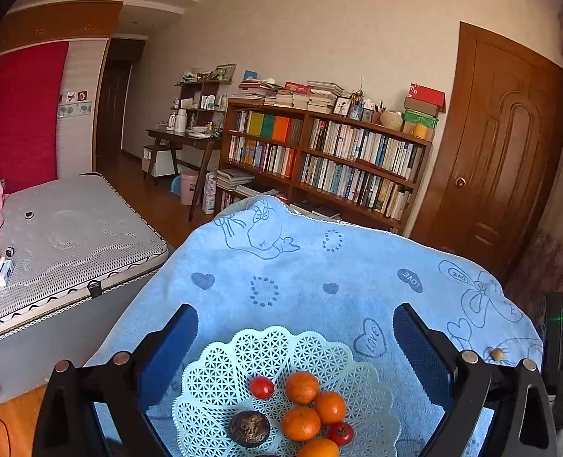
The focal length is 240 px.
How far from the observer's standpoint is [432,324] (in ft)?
1.209

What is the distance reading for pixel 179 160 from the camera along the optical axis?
9.666 ft

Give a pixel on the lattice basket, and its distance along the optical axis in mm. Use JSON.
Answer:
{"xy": [233, 375], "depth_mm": 232}

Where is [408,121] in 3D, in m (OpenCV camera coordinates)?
(0.744, -0.650, 1.218)

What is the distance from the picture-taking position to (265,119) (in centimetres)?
185.0

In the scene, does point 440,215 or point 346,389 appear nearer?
point 346,389

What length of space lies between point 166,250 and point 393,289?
99.2 cm

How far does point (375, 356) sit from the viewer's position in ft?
0.992

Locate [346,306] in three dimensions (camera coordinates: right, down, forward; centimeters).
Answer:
(11.0, 13.1, 38.9)

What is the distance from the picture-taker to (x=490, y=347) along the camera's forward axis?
0.313m

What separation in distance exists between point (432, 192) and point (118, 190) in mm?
3264

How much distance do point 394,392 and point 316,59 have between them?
6.679 ft

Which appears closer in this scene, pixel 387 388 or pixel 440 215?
pixel 387 388

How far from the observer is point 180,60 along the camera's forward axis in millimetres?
2673

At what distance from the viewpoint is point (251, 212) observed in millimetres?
459

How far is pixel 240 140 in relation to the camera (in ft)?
6.662

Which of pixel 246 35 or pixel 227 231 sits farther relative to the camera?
pixel 246 35

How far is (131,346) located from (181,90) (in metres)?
3.082
